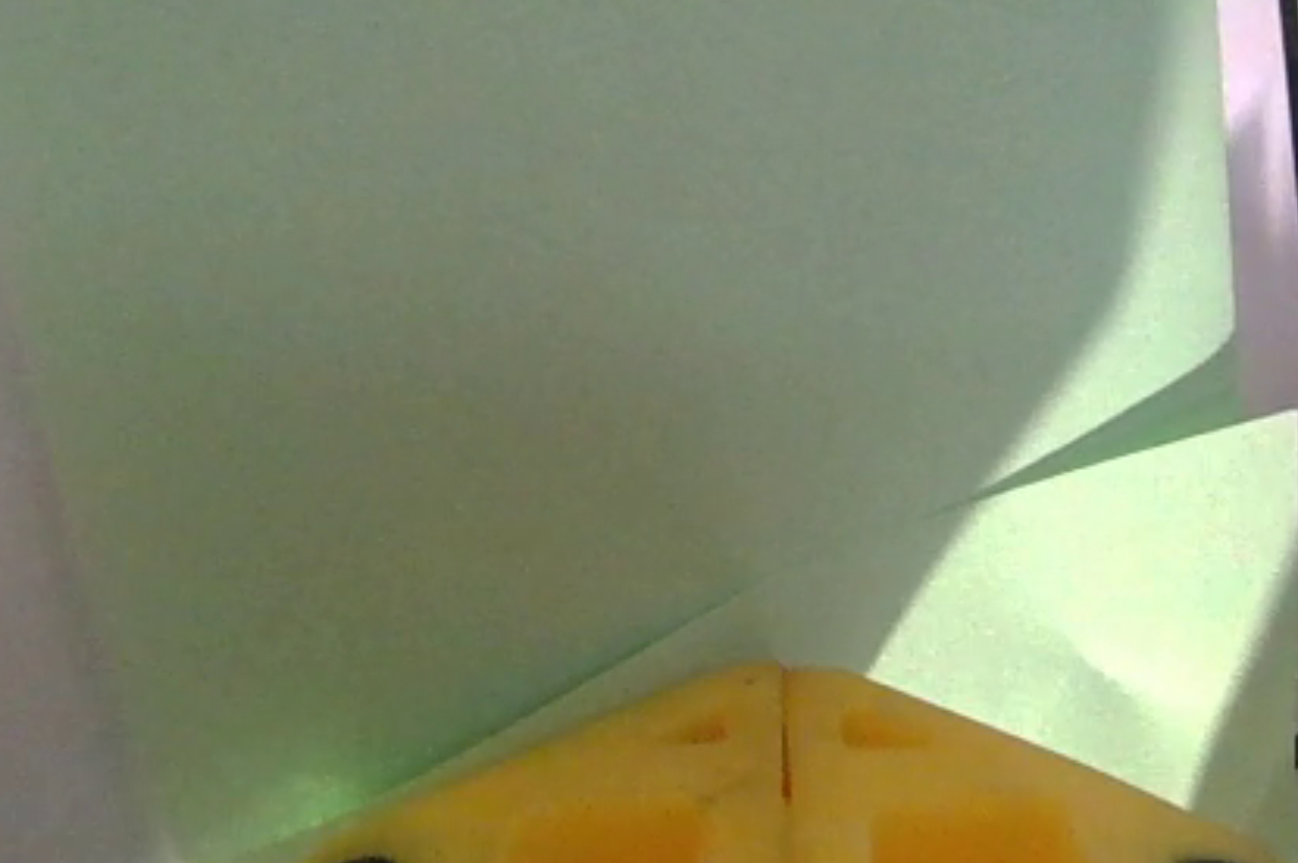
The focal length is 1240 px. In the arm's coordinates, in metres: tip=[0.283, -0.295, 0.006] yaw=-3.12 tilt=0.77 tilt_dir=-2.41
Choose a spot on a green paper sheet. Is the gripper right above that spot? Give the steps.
Green paper sheet: at (577, 4)
Spot straight below the gripper: (754, 723)
Gap right in the picture ≈ -0.016 m
Gap up in the picture ≈ 0.053 m
Picture right, in the arm's axes = (cos(yaw), sin(yaw)) = (cos(-3.12), sin(-3.12)) = (-1.000, -0.022)
Picture up, in the arm's axes = (-sin(yaw), cos(yaw)) = (0.022, -1.000)
Move = gap right × picture right + gap up × picture up = -0.016 × (-1.000, -0.022) + 0.053 × (0.022, -1.000) = (0.017, -0.053) m
Goal = tip + move = (0.283, -0.295) + (0.017, -0.053) = (0.300, -0.348) m
Length of the move = √(0.017² + (-0.053)²) = 0.056 m
Lined up (within 0.02 m)? 0.056 ≥ 0.02, so no
